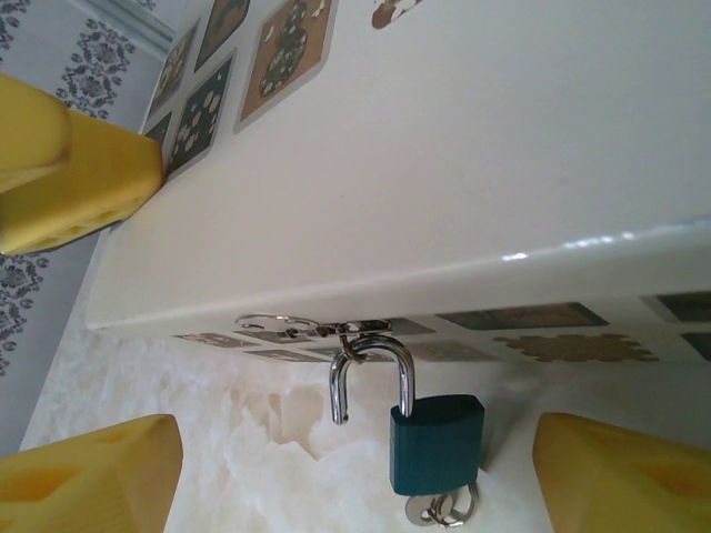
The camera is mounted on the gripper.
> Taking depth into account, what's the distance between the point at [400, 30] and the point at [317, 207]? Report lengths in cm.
3.3 centimetres
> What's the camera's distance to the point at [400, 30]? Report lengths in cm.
7.3 centimetres
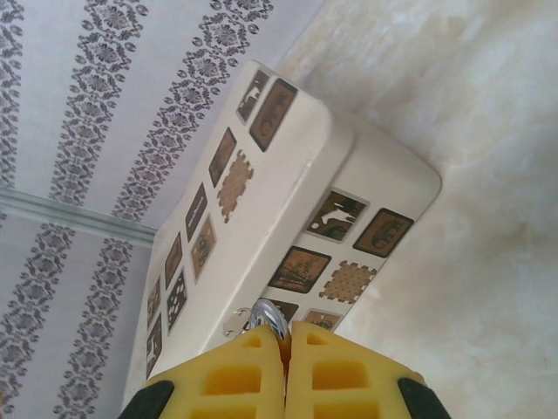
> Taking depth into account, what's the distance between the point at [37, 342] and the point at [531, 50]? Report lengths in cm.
85.5 centimetres
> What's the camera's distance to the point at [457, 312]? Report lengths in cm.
16.2 centimetres
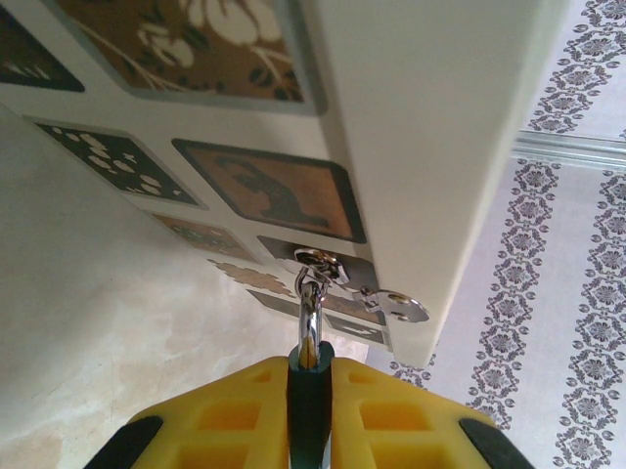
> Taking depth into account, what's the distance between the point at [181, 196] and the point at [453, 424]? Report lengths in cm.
6.8 centimetres
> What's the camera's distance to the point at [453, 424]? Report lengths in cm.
6.2 centimetres
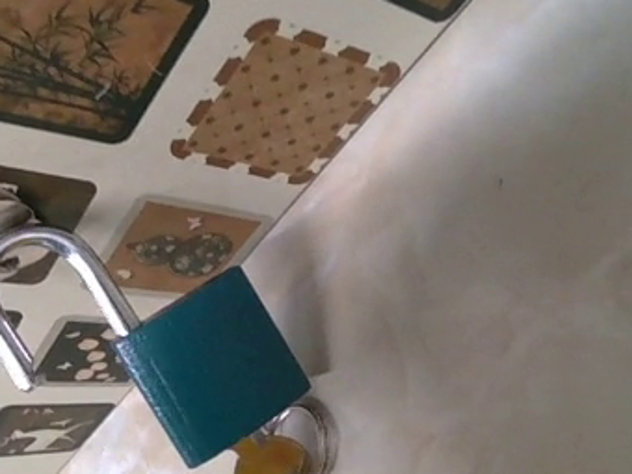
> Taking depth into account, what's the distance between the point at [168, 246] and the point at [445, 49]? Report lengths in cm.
6.0 centimetres
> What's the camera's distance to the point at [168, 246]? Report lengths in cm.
13.6 centimetres
